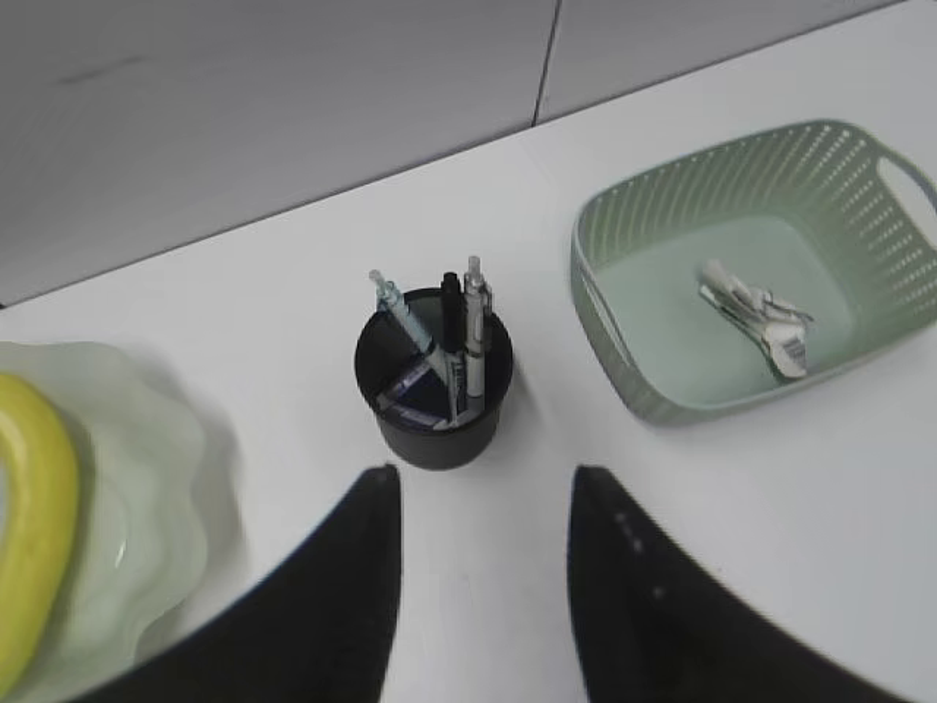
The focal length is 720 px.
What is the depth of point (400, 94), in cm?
46.2
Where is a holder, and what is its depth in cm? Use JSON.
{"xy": [435, 438], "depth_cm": 36.9}
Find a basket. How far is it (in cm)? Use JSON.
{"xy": [879, 191], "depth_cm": 44.8}
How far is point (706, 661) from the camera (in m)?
0.067
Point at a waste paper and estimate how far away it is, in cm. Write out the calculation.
Pixel: (754, 308)
Opposite edges: (714, 260), (807, 364)
Size in the image = sqrt((807 - 714)^2 + (364 - 260)^2) = 140 px
Real size: about 8.9 cm
Distance = focal length * real size / size in the image = 720 * 8.9 / 140 = 45.8 cm
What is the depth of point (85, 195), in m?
0.428
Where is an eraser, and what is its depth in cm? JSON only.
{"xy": [417, 396], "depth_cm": 39.1}
